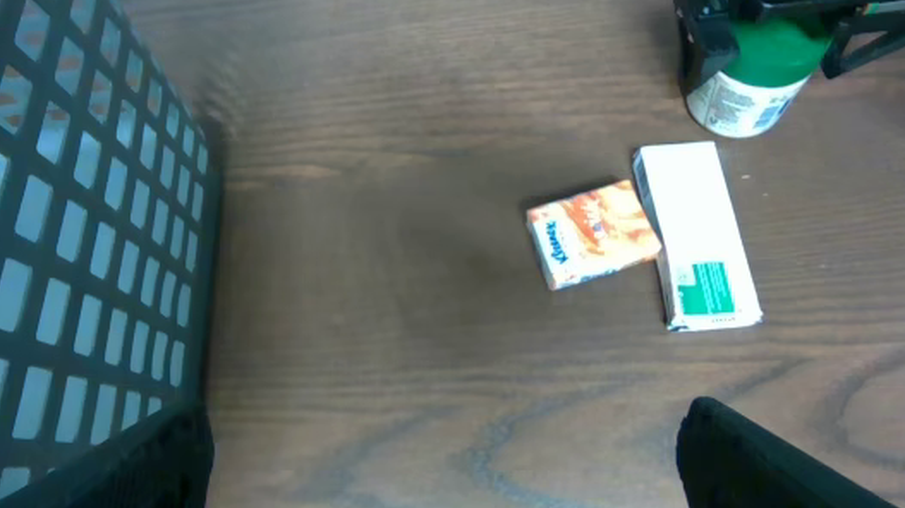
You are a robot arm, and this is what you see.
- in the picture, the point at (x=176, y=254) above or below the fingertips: above
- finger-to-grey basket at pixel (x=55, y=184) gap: 8.8 inches
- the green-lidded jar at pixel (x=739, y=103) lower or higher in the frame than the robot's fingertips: higher
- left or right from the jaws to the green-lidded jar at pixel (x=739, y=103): right
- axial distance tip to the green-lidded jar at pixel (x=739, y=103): 11.8 inches
